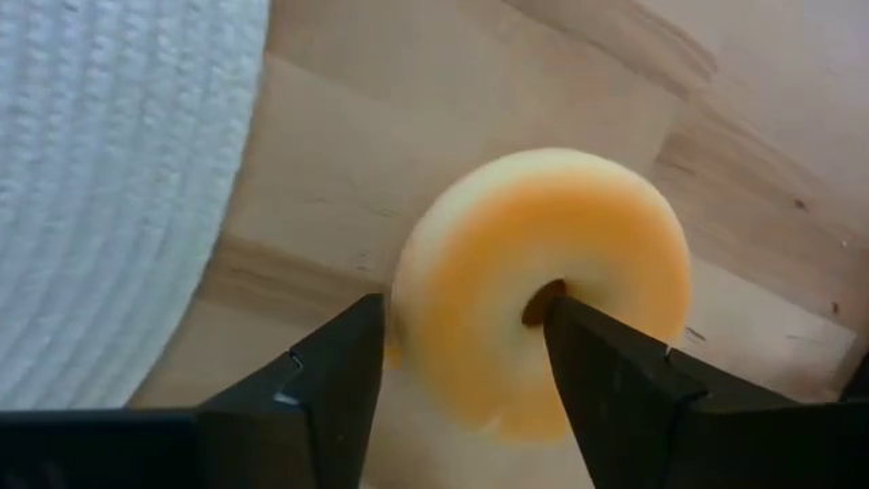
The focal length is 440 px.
If the gripper were to line up with the orange donut near [543, 294], would it shift left or right?
=> Horizontally, the orange donut near [543, 294] is offset from the gripper to the right.
In the wrist camera's image, what's the vertical gap between the orange donut near [543, 294] and the gripper's pointing direction?
=> The TCP, moving up or down in the tool frame to center on the orange donut near [543, 294], needs to go 0.5 centimetres up.
How far from the camera would you say the orange donut near [543, 294] is?
=> The distance between the lens and the orange donut near [543, 294] is 11.1 centimetres.
